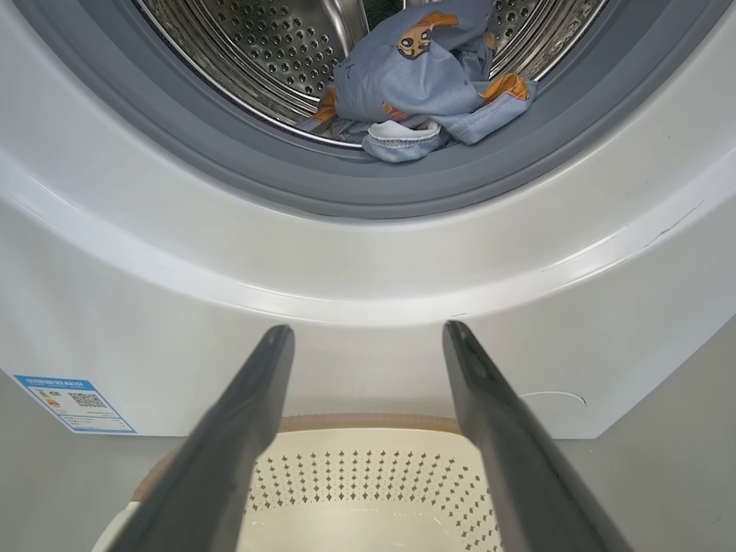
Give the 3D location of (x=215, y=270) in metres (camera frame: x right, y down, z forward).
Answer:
(-0.102, -0.004, 0.257)

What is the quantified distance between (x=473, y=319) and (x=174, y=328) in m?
0.218

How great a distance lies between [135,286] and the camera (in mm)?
252

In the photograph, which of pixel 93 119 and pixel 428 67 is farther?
pixel 428 67

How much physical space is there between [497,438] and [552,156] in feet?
0.606

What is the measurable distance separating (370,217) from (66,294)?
0.212m

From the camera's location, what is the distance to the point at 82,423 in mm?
396

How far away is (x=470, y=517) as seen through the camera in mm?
338

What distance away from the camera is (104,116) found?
0.199 m

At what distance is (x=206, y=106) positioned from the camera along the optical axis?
0.810 ft

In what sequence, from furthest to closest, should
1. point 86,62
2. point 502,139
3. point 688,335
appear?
point 688,335 > point 502,139 > point 86,62

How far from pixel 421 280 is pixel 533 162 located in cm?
10.6

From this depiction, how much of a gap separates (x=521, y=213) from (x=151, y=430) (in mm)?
421

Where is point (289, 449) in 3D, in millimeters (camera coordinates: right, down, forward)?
(-70, 155, 345)

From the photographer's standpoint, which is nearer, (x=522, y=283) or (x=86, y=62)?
(x=86, y=62)

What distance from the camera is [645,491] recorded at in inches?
15.97

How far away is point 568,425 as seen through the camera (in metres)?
0.429

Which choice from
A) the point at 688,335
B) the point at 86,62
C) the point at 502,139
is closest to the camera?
the point at 86,62

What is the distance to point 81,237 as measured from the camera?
23.3 cm

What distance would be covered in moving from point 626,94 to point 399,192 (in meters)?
0.129

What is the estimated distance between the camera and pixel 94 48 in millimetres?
194

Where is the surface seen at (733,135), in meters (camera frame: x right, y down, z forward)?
(0.201, -0.078, 0.194)
